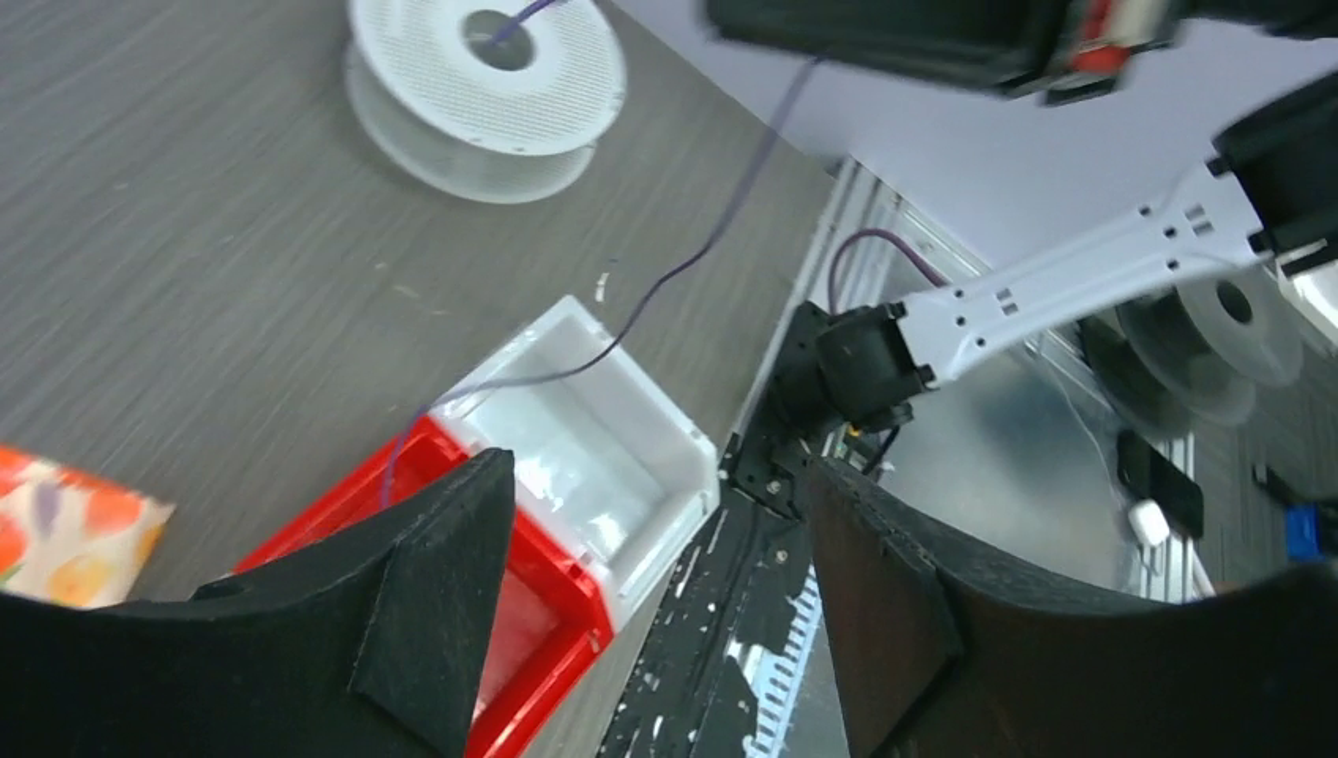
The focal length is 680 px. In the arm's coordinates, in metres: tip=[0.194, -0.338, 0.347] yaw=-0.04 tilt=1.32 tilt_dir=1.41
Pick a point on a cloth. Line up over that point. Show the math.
Cloth: at (81, 528)
Going straight down, the gripper lands at: (437, 609)
Offset right in the picture: about -0.182 m
Offset up in the picture: about 0.030 m
Picture right, in the arm's axes = (cos(yaw), sin(yaw)) = (cos(-0.04), sin(-0.04)) = (0.999, -0.040)
Picture up, in the arm's axes = (-sin(yaw), cos(yaw)) = (0.040, 0.999)
Move = offset right * picture right + offset up * picture up = -0.182 * (0.999, -0.040) + 0.030 * (0.040, 0.999) = (-0.181, 0.037) m
Target = tip + move = (0.194, -0.338) + (-0.181, 0.037) = (0.013, -0.301) m
Length of the move = sqrt((-0.181)^2 + 0.037^2) = 0.185 m
Already lined up (within 0.02 m)? 0.185 >= 0.02, so no
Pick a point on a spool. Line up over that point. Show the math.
Spool: at (485, 111)
Going straight down, the gripper lands at: (437, 609)
Offset right in the picture: about -0.022 m, after correcting for the viewing angle (in raw pixels, the point is right of the landing spot)
Offset up in the picture: about 0.322 m
Picture right, in the arm's axes = (cos(yaw), sin(yaw)) = (cos(-0.04), sin(-0.04)) = (0.999, -0.040)
Picture up, in the arm's axes = (-sin(yaw), cos(yaw)) = (0.040, 0.999)
Move = offset right * picture right + offset up * picture up = -0.022 * (0.999, -0.040) + 0.322 * (0.040, 0.999) = (-0.009, 0.323) m
Target = tip + move = (0.194, -0.338) + (-0.009, 0.323) = (0.185, -0.015) m
Length of the move = sqrt((-0.009)^2 + 0.323^2) = 0.323 m
Already lined up (within 0.02 m)? 0.323 >= 0.02, so no
